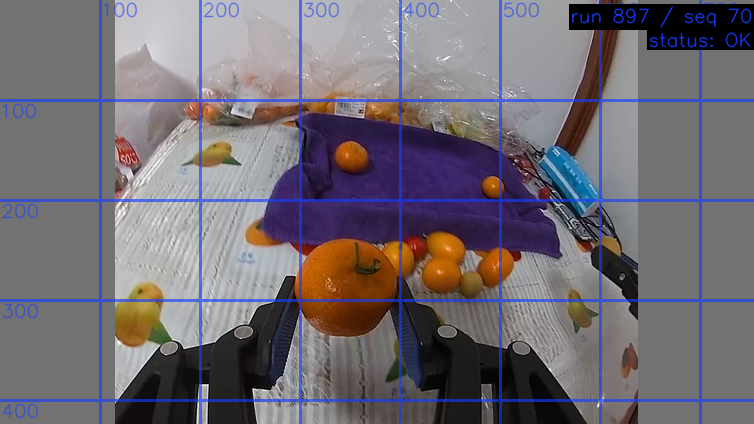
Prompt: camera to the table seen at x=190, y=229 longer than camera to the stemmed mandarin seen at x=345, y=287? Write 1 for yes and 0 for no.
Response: 1

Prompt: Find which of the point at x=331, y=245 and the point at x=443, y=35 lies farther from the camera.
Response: Between the point at x=331, y=245 and the point at x=443, y=35, the greater distance from the camera belongs to the point at x=443, y=35.

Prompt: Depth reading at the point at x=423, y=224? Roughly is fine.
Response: From the lens, the point at x=423, y=224 is about 251 mm away.

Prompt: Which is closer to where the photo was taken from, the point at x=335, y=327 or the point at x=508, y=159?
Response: Looking at the point at x=335, y=327 and the point at x=508, y=159, what sits nearer the lens is the point at x=335, y=327.

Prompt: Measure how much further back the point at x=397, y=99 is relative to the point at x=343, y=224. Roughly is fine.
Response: The camera's distance to the point at x=397, y=99 is greater than its distance to the point at x=343, y=224 by 205 mm.

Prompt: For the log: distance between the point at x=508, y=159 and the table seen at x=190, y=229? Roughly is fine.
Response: Measured point to point, the point at x=508, y=159 and the table seen at x=190, y=229 are 515 mm apart.

